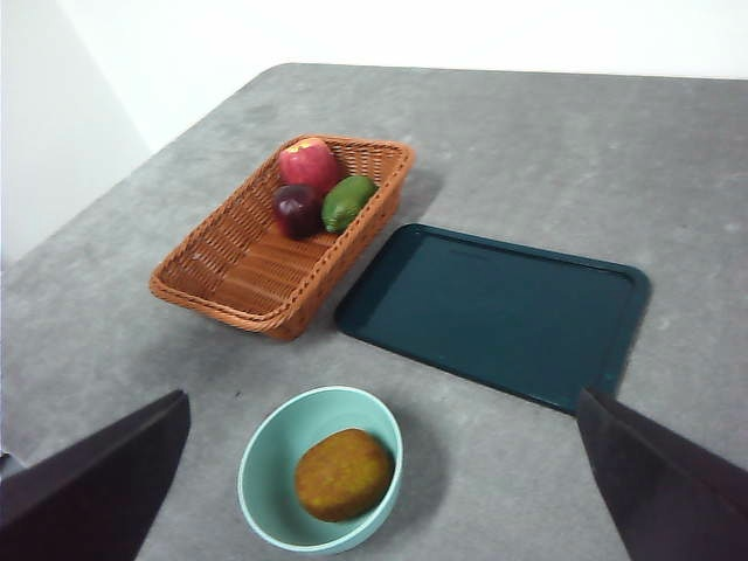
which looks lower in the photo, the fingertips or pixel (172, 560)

In the photo, pixel (172, 560) appears lower than the fingertips.

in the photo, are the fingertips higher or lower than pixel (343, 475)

The fingertips are higher in the photo.

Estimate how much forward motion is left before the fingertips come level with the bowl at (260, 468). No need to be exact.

Something like 22 cm.

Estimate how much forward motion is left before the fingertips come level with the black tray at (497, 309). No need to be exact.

Something like 34 cm.

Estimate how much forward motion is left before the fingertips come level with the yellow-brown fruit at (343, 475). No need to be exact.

Something like 20 cm.

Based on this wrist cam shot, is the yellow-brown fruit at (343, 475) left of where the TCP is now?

yes

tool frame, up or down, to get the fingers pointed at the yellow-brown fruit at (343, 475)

For pointing at the yellow-brown fruit at (343, 475), the required vertical shift in the gripper's own frame is down.

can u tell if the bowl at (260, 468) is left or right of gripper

Left, I think.

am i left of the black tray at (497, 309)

yes

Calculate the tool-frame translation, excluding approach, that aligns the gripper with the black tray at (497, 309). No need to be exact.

The gripper should go 11 cm to the right and 13 cm down.

